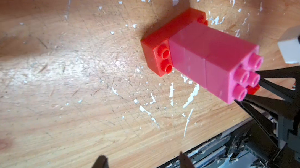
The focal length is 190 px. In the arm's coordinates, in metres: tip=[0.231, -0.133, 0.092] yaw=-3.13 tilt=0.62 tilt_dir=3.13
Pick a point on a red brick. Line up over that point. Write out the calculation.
Red brick: at (161, 37)
Where the gripper would land: (86, 89)
Error right in the image ~ 0.065 m
Error up in the image ~ 0.030 m
Image right, in the arm's axes = (cos(yaw), sin(yaw)) = (cos(-3.13), sin(-3.13)) = (-1.000, -0.012)
Image up, in the arm's axes = (-sin(yaw), cos(yaw)) = (0.012, -1.000)
Move = error right * image right + error up * image up = 0.065 * (-1.000, -0.012) + 0.030 * (0.012, -1.000) = (-0.065, -0.031) m
Goal = tip + move = (0.231, -0.133) + (-0.065, -0.031) = (0.166, -0.164) m
Length of the move = sqrt((-0.065)**2 + (-0.031)**2) = 0.072 m
Lined up already (within 0.02 m)? 0.072 >= 0.02, so no
